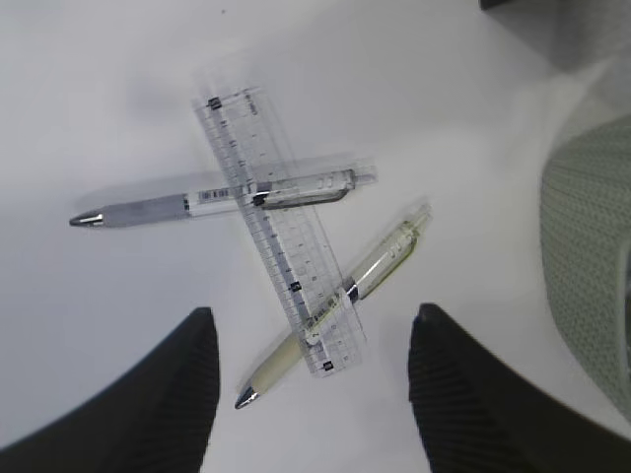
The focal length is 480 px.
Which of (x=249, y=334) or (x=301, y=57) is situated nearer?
(x=301, y=57)

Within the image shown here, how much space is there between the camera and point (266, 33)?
0.759 ft

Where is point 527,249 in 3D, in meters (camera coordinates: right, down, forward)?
(0.120, 0.018, 0.278)

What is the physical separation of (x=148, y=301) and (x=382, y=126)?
152 millimetres

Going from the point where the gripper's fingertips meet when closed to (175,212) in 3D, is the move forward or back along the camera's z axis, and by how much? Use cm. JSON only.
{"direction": "forward", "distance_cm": 11.7}

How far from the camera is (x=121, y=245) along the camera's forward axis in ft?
0.80

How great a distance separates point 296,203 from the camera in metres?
0.25

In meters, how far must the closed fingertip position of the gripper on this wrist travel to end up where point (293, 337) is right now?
0.15

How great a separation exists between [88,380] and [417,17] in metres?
0.25

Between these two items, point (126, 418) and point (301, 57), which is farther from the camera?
point (301, 57)

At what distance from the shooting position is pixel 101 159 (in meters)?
0.23

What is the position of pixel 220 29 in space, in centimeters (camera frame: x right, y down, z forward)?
(-4.5, -8.8, 22.8)

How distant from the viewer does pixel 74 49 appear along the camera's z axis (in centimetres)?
22.2

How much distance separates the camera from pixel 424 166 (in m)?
0.26

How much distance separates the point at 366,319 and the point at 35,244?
17.5 centimetres

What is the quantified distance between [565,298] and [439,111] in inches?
4.60

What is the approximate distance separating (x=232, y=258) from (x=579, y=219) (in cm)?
17.0

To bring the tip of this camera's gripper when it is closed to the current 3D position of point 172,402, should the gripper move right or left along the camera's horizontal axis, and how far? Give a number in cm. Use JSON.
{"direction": "left", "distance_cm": 2.4}

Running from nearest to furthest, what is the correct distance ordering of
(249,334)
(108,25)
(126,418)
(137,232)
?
(126,418), (108,25), (137,232), (249,334)

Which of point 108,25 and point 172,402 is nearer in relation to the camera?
point 172,402

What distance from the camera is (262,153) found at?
24.2 cm

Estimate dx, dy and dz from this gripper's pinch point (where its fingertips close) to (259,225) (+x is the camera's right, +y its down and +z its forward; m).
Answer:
(-0.029, -0.022, 0.130)

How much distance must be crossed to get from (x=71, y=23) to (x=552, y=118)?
0.796 ft

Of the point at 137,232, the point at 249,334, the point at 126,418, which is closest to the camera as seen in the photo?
the point at 126,418

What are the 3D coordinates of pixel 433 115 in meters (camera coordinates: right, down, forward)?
(0.060, -0.053, 0.252)

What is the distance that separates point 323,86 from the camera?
0.790 feet

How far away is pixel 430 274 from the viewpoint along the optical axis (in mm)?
273
